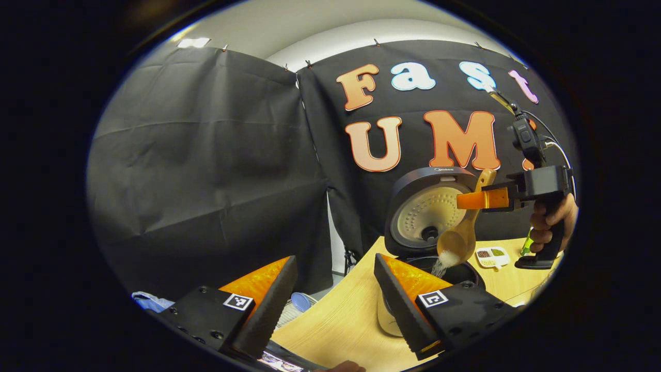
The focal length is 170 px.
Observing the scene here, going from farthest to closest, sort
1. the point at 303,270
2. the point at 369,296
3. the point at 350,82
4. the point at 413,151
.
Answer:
the point at 303,270
the point at 350,82
the point at 413,151
the point at 369,296

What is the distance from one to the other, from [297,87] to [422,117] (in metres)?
0.928

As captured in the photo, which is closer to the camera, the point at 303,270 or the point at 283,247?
the point at 283,247

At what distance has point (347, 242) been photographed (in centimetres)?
113.9

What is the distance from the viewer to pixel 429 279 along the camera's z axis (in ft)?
0.274

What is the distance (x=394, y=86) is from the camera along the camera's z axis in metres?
0.667

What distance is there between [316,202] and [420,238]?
28.81 inches

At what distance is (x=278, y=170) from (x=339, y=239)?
0.731 meters

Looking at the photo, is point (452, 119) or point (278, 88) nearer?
point (452, 119)

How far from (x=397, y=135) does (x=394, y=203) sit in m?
0.585

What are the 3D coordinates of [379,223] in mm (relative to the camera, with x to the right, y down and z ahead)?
(295, 248, 945)

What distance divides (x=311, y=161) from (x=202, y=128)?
2.248ft

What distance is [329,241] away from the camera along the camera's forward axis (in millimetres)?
1166

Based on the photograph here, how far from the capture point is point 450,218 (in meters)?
0.301

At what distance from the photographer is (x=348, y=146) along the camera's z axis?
968 mm

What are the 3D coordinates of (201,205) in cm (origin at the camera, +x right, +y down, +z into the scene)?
(-45.5, 7.2, 44.7)

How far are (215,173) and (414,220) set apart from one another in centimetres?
66.4

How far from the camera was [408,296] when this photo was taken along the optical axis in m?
0.070

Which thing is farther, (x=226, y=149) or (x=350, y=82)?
(x=350, y=82)

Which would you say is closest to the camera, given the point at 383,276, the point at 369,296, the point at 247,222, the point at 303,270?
the point at 383,276

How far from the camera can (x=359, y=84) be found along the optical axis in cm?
78.8

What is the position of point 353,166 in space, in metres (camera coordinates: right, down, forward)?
(0.139, -0.145, 0.980)

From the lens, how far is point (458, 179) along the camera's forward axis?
0.773ft
